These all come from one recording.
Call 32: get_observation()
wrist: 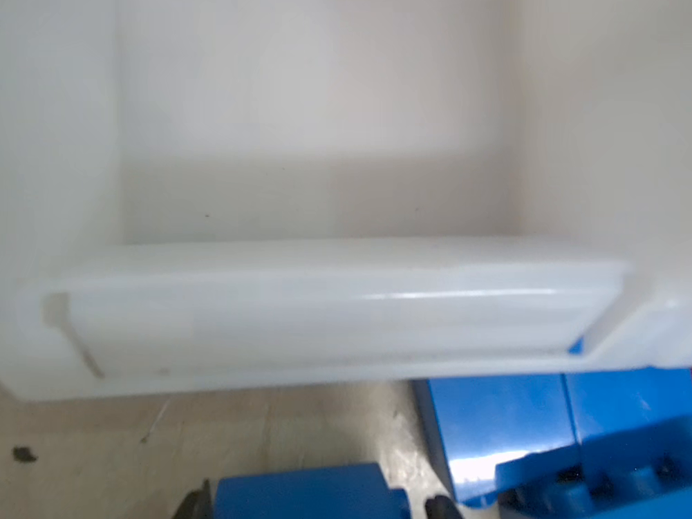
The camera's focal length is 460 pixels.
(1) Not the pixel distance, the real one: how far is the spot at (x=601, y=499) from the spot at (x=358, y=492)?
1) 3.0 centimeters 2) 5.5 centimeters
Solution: 2) 5.5 centimeters
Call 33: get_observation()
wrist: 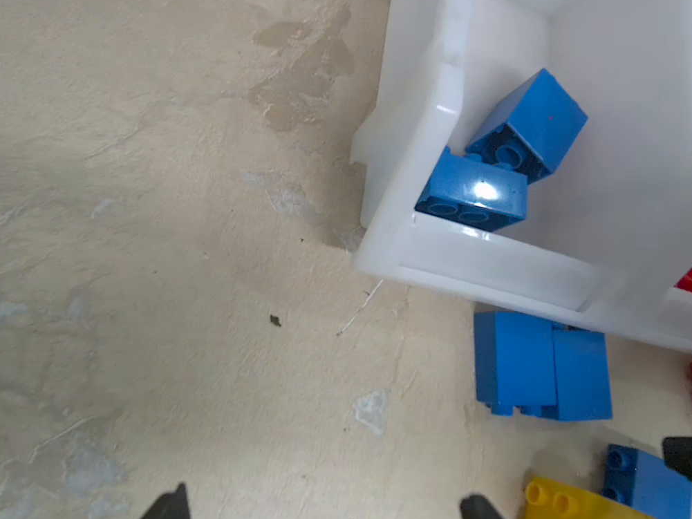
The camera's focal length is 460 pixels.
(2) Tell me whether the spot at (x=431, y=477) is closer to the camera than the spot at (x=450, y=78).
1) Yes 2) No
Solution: 2) No
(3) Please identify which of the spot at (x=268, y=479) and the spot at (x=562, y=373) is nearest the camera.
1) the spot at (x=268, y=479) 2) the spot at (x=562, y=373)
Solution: 1) the spot at (x=268, y=479)
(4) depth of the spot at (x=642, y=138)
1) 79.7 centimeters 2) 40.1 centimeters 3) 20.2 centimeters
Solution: 3) 20.2 centimeters
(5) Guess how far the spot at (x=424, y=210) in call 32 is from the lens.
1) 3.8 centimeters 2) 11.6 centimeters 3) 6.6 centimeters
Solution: 2) 11.6 centimeters
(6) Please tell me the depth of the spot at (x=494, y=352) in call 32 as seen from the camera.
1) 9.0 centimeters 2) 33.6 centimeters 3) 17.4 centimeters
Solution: 1) 9.0 centimeters
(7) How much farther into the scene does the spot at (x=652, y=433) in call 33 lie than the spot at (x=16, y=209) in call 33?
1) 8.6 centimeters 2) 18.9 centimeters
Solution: 1) 8.6 centimeters
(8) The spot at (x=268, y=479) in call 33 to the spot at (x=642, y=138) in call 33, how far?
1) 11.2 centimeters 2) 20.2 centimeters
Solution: 2) 20.2 centimeters
